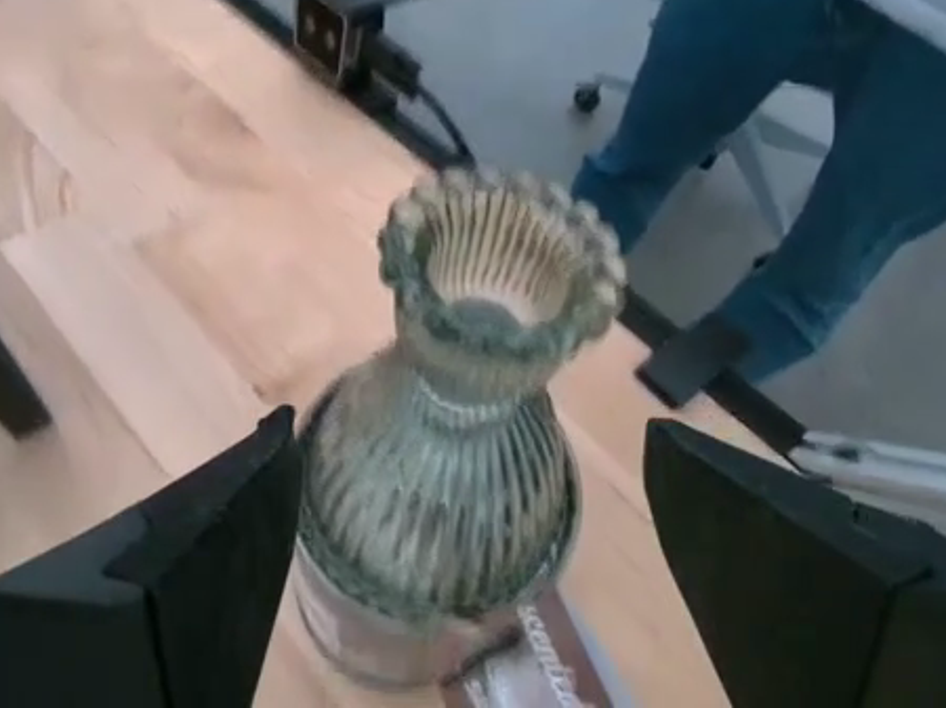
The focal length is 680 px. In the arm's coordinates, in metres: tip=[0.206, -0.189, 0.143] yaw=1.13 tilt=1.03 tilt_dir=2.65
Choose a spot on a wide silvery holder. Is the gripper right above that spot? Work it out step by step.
Wide silvery holder: at (442, 480)
Where the gripper would land: (457, 533)
Offset right in the image ≈ -0.003 m
Offset up in the image ≈ 0.009 m
Image right, in the arm's axes = (cos(yaw), sin(yaw)) = (cos(1.13), sin(1.13)) = (0.427, 0.904)
Image up, in the arm's axes = (-sin(yaw), cos(yaw)) = (-0.904, 0.427)
Move = offset right × image right + offset up × image up = -0.003 × (0.427, 0.904) + 0.009 × (-0.904, 0.427) = (-0.009, 0.001) m
Target = tip + move = (0.206, -0.189) + (-0.009, 0.001) = (0.197, -0.188) m
Distance to move = √((-0.009)² + 0.001²) = 0.009 m
Lined up (within 0.02 m)? 0.009 < 0.02, so yes
